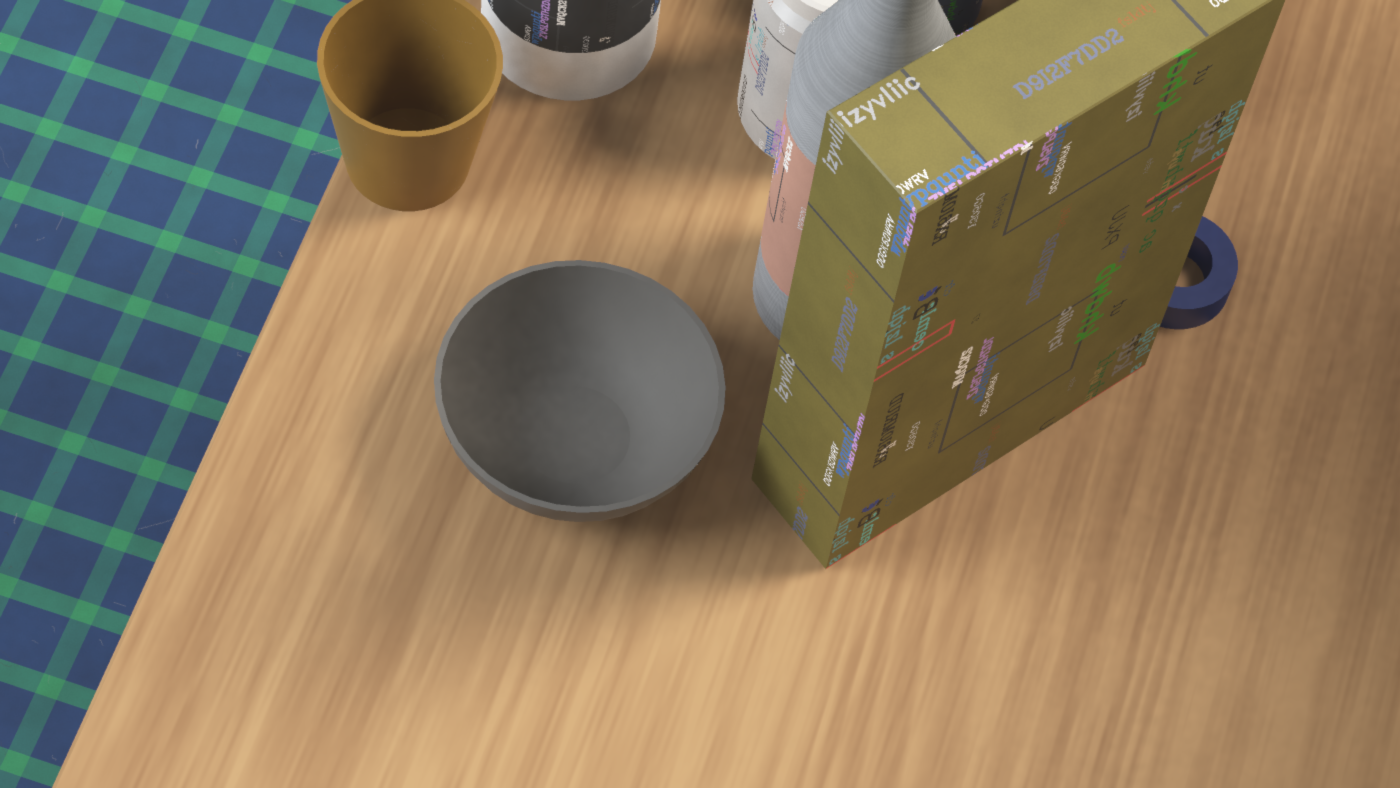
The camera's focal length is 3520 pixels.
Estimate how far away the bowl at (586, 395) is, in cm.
163.2
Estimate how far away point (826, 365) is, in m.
1.498
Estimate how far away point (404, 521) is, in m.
1.609
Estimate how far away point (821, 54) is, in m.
1.508
